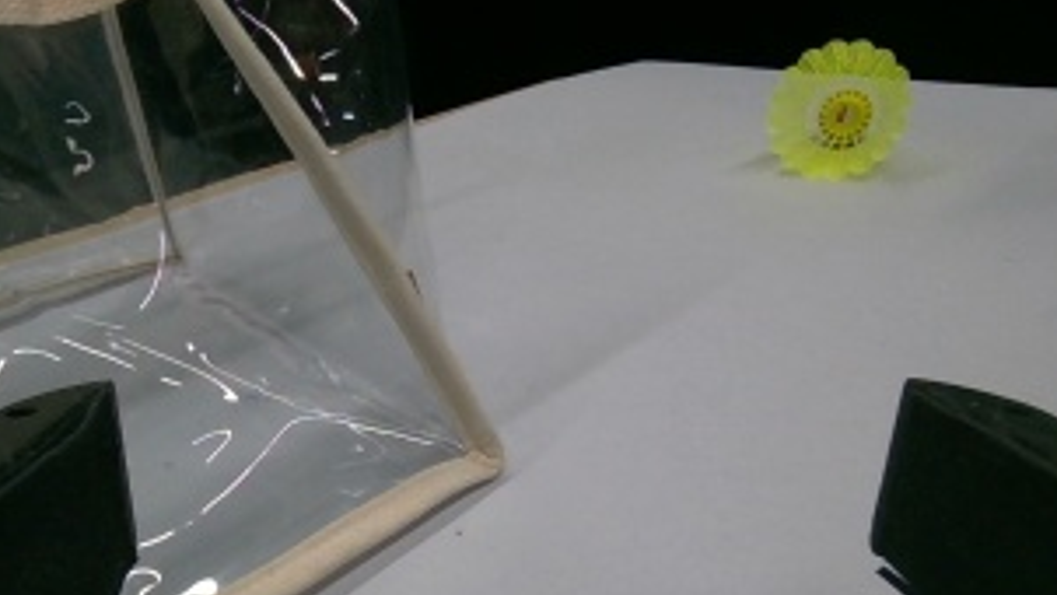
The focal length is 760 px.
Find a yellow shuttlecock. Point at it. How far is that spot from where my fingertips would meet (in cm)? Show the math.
Where the fingertips would meet: at (519, 420), depth ≈ 11.2 cm
Yellow shuttlecock: at (841, 99), depth ≈ 38.0 cm
Ahead = object depth − fingertip depth = 38.0 − 11.2 = 26.8 cm
Right of the fingertips ≈ 18.7 cm
Down from the fingertips ≈ -15.7 cm
Straight-line distance = √(ahead² + right² + down²) = √(26.8² + 18.7² + (-15.7)²) = 36.3 cm
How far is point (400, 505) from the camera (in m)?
0.199
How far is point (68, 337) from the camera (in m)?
0.318
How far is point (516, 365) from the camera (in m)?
0.267
